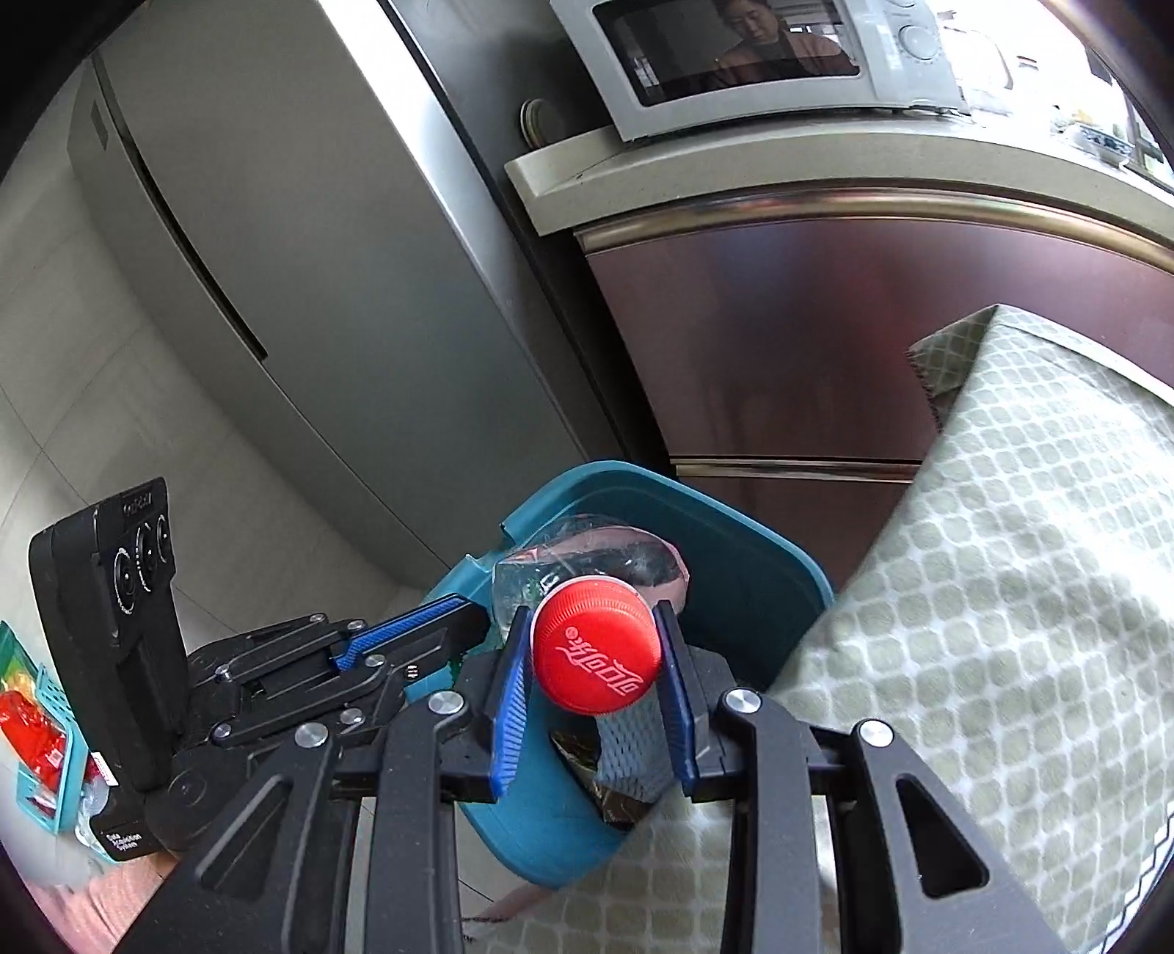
Based on the image, is the red cap near (595, 654) more than 0.6 in across? Answer yes or no.
yes

If the robot picked up the teal trash bin near (741, 528) and set it down at the red cap near (595, 654), would the object move farther from the camera or closer to the camera?
closer

